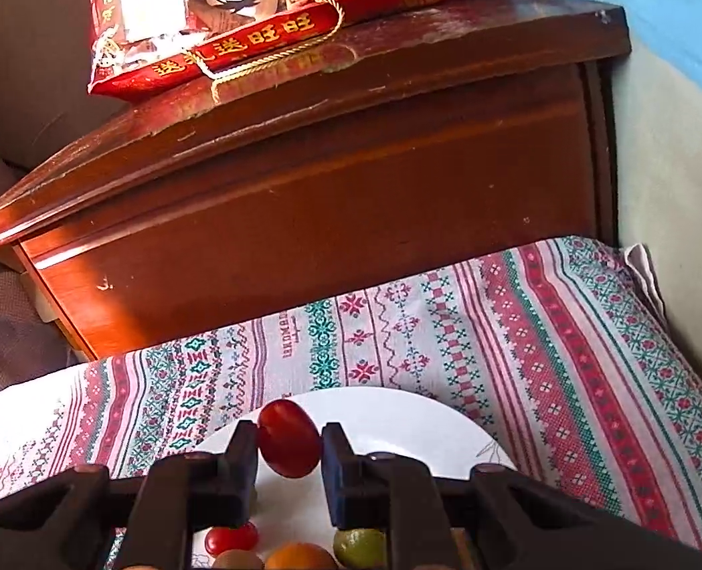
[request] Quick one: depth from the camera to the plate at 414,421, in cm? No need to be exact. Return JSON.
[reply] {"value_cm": 25}
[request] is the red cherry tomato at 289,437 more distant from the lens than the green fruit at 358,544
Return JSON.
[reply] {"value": false}
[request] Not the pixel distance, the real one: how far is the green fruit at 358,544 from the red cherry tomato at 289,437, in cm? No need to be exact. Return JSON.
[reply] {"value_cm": 9}
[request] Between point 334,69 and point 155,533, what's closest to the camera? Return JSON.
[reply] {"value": "point 155,533"}
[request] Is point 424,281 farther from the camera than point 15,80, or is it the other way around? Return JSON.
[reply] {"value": "point 15,80"}
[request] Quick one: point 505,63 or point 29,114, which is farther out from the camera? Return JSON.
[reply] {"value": "point 29,114"}
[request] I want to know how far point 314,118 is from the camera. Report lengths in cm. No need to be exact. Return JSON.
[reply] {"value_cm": 27}
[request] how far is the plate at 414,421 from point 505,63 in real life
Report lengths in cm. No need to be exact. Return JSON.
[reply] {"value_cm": 20}
